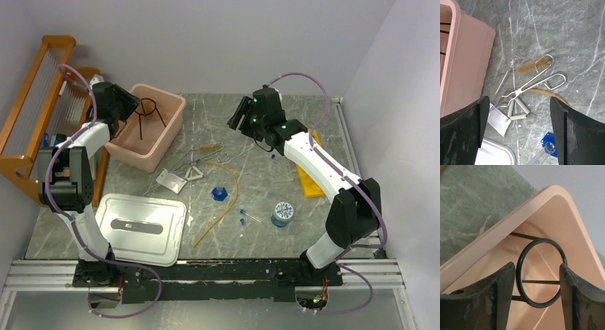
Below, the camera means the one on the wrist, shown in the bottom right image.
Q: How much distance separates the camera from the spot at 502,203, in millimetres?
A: Maybe 291 mm.
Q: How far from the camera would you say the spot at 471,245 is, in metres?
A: I'd estimate 0.12 m.
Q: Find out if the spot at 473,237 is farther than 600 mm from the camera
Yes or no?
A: no
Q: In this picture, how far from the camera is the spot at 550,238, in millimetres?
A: It's about 231 mm away.
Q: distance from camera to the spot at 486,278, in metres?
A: I'd estimate 0.11 m.
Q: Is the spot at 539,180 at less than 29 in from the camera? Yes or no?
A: yes
